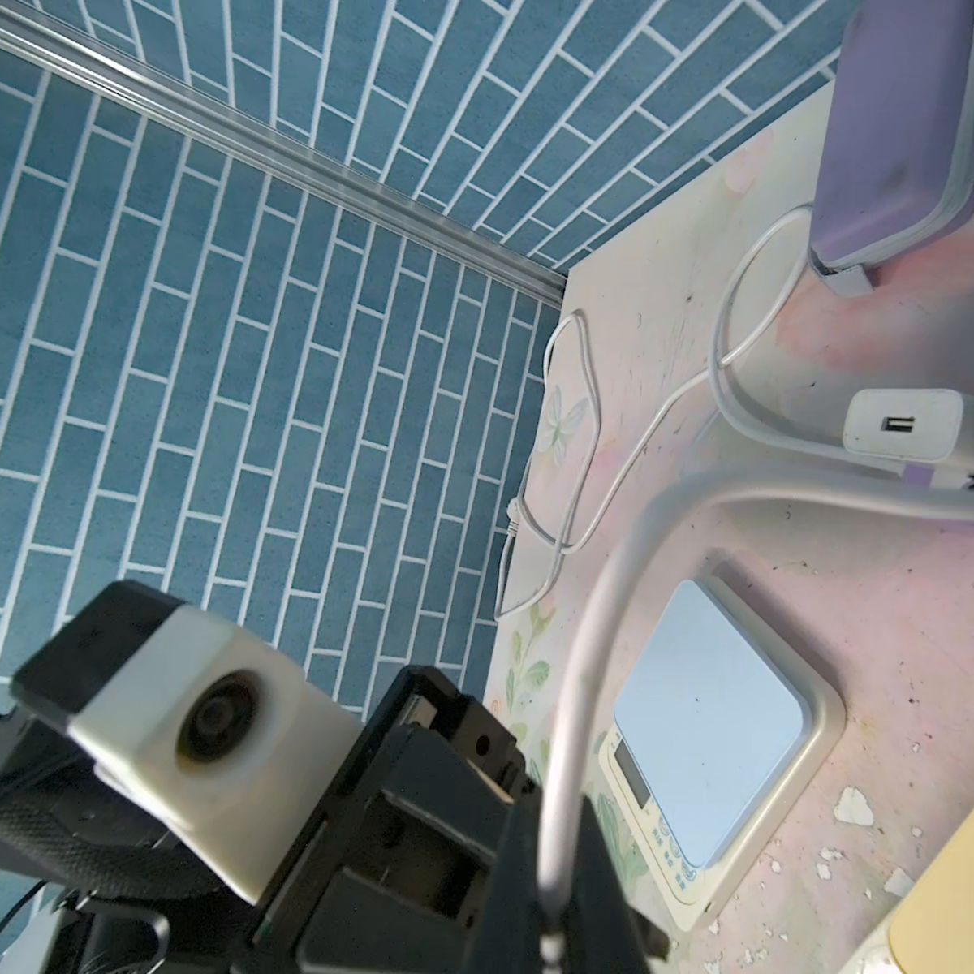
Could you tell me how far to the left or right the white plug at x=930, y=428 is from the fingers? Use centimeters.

I need to move sideways to line up with the white plug at x=930, y=428, and the move is 14.6 centimeters to the right.

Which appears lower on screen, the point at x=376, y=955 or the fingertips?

The point at x=376, y=955 is lower in the shot.

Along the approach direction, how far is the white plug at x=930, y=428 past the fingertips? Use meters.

Along where the gripper points, the separation between its tips and the white plug at x=930, y=428 is 0.136 meters.

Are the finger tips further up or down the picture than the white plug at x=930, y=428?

In the picture, the finger tips appear further down.

